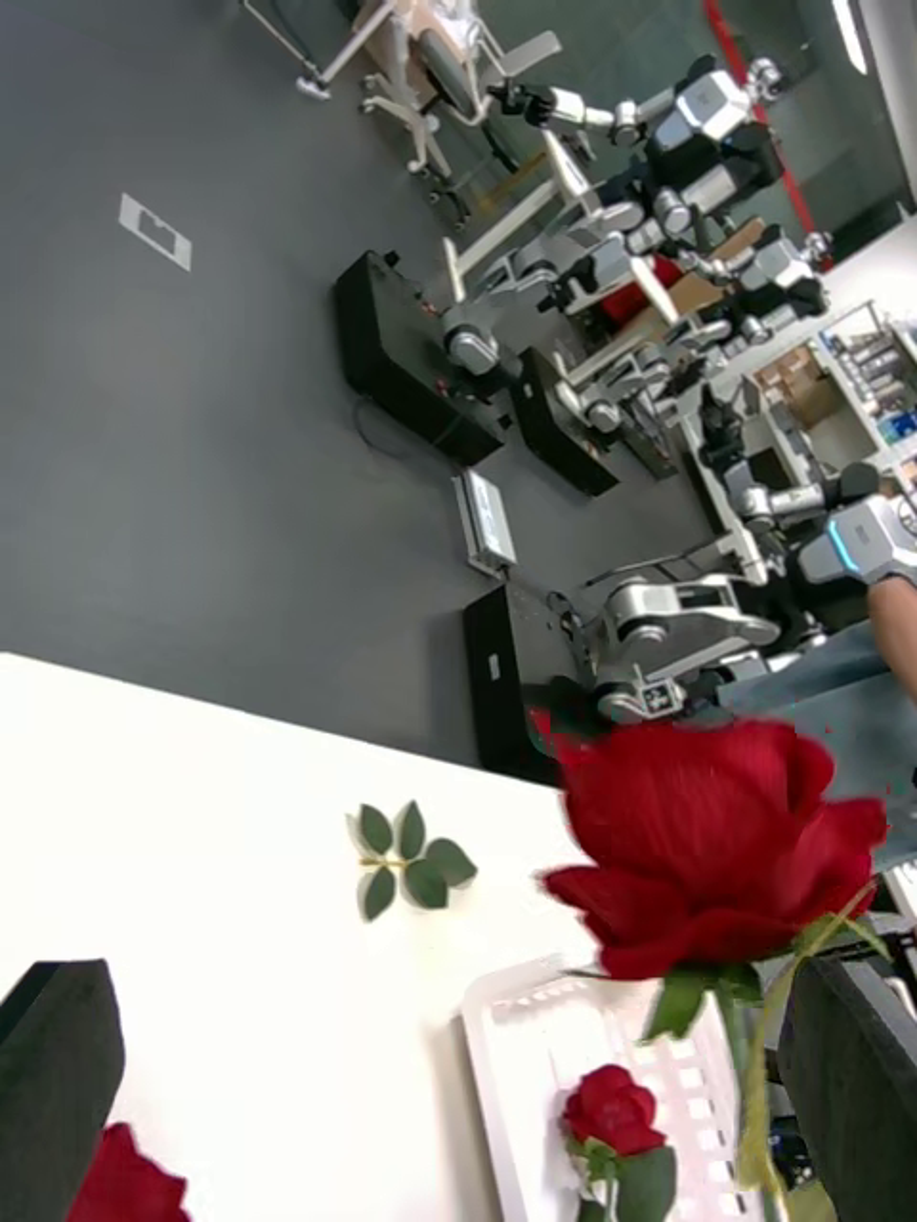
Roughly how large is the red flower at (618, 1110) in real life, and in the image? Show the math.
True size ≈ 8.0 cm
Edges: (565, 1124), (654, 1102)
Size in the image = √((654 − 565)² + (1124 − 1102)²) = 92 px
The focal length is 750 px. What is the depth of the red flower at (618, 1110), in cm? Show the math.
Depth = focal length × true size / size in the image = 750 × 8.0 / 92 = 65.2 cm
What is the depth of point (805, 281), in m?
3.264
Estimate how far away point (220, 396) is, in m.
1.999
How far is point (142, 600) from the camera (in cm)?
152.0
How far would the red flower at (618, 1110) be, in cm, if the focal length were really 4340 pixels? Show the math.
Depth = focal length × true size / size in the image = 4340 × 8.0 / 92 = 377.4 cm
